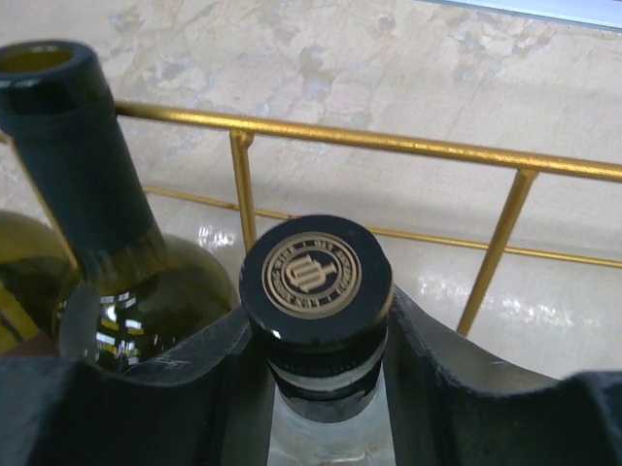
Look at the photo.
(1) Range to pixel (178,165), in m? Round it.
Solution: Around 0.36 metres.
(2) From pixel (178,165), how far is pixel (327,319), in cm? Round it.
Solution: Approximately 30 centimetres.
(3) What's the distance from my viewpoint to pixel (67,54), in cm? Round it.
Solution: Looks like 11 centimetres.
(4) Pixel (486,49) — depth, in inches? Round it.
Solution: Depth: 13 inches.
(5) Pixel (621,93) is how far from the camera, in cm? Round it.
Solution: That's 30 centimetres.
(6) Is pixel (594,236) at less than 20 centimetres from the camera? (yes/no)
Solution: no
